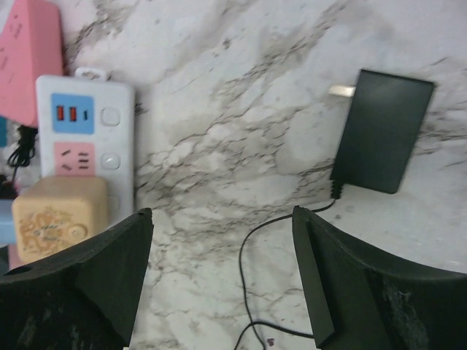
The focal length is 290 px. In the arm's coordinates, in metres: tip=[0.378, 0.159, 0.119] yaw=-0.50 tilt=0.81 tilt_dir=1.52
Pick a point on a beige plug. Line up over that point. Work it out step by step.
Beige plug: at (62, 211)
Going straight down, the gripper lands at: (280, 182)
Gap right in the picture: about -0.140 m
Gap up in the picture: about -0.014 m
Picture right, in the arm's axes = (cos(yaw), sin(yaw)) = (cos(-0.50), sin(-0.50)) = (0.878, -0.479)
Picture up, in the arm's axes = (-sin(yaw), cos(yaw)) = (0.479, 0.878)
Move = gap right * picture right + gap up * picture up = -0.140 * (0.878, -0.479) + (-0.014) * (0.479, 0.878) = (-0.130, 0.055) m
New position = tip + move = (0.378, 0.159) + (-0.130, 0.055) = (0.248, 0.214) m
Length of the move = sqrt((-0.130)^2 + 0.055^2) = 0.141 m
Already lined up (within 0.02 m)? 0.141 >= 0.02, so no
